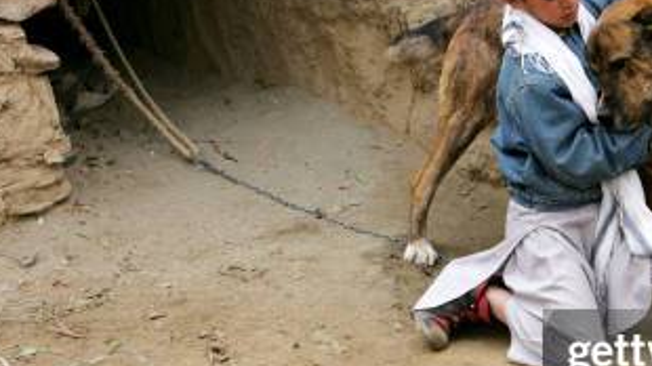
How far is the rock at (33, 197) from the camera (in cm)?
560.2
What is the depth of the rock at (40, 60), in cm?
543.8
